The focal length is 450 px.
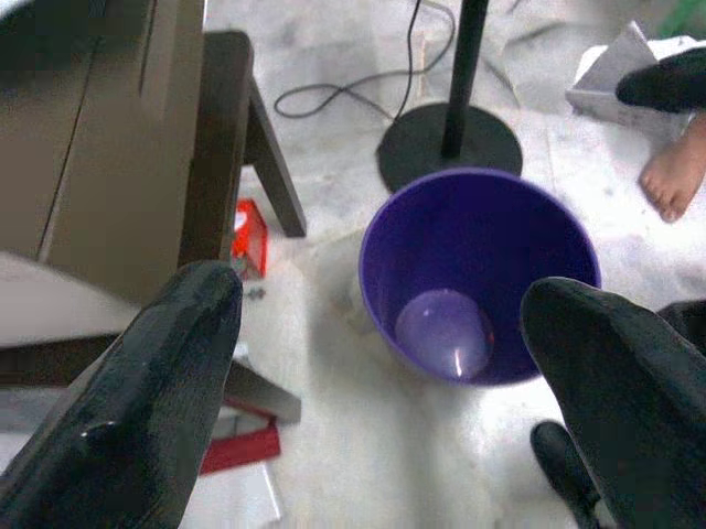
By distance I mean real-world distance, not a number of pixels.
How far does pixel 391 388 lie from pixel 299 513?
0.775ft

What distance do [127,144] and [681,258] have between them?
94.3 centimetres

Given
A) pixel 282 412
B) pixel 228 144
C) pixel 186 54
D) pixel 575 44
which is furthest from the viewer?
pixel 575 44

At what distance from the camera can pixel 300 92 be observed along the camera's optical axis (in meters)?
1.034

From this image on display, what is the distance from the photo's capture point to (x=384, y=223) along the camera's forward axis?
54.9 centimetres

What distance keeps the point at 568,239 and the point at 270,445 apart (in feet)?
1.704

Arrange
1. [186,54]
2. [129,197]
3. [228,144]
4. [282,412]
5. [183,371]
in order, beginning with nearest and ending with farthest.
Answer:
[183,371] → [129,197] → [186,54] → [228,144] → [282,412]

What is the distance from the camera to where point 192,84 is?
306mm

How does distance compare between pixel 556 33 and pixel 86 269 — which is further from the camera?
pixel 556 33

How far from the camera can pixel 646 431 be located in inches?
2.55

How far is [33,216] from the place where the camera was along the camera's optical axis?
17.3 cm

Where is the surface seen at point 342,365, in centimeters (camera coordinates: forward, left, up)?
(77.4, 2.0, -17.1)

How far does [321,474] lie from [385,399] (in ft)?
0.505

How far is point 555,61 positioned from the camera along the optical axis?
40.58 inches

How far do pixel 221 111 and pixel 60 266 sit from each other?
1.025 feet

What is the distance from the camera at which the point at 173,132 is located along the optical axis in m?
0.270

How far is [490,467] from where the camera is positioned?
0.694 m

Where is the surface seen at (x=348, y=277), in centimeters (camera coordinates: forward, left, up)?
(84.0, 1.1, -2.0)

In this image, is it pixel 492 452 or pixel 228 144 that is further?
pixel 492 452

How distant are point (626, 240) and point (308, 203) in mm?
620

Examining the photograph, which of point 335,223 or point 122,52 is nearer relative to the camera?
point 122,52

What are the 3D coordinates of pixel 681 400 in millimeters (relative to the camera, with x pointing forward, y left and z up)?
(59, -44, -18)

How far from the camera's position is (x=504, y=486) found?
0.682 m
